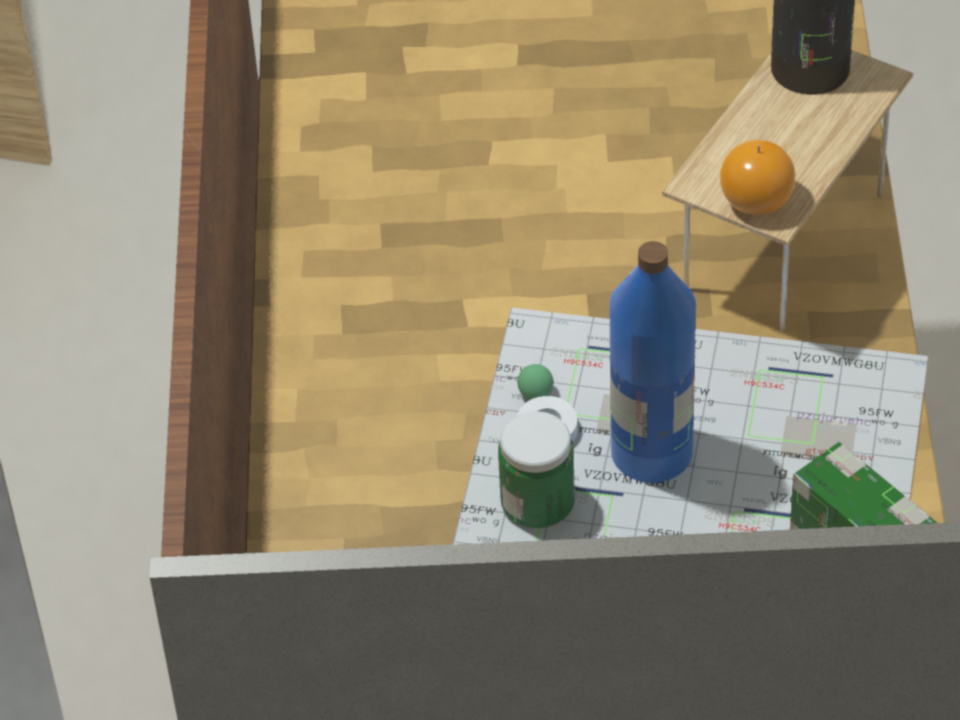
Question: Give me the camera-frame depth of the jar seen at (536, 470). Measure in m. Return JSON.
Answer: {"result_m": 3.17}

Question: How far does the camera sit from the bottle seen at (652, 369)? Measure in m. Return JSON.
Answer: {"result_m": 3.14}

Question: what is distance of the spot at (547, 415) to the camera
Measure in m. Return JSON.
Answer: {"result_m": 3.21}

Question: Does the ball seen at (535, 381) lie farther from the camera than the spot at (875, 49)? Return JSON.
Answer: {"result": false}

